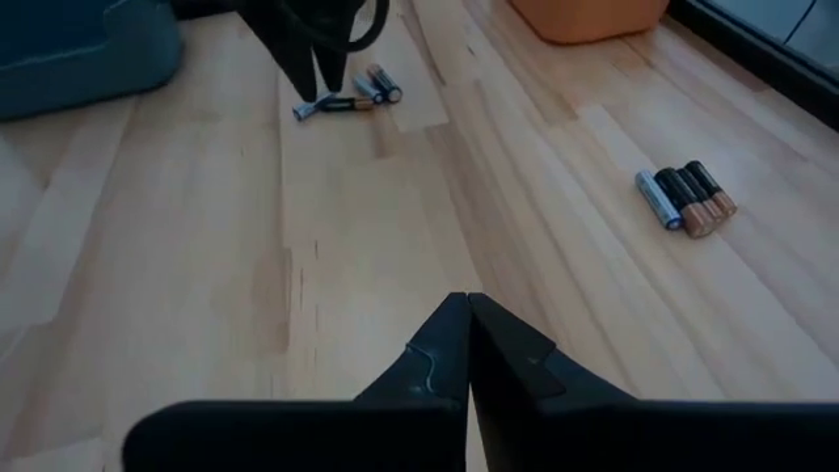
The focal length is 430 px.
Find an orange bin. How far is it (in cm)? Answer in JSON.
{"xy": [569, 21], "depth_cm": 37.2}
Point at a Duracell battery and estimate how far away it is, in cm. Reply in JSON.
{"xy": [698, 222], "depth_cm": 24.2}
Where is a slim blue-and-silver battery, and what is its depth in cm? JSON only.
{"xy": [669, 215], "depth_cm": 24.9}
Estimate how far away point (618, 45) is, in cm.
38.7
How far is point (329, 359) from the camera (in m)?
0.22
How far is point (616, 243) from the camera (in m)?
0.25
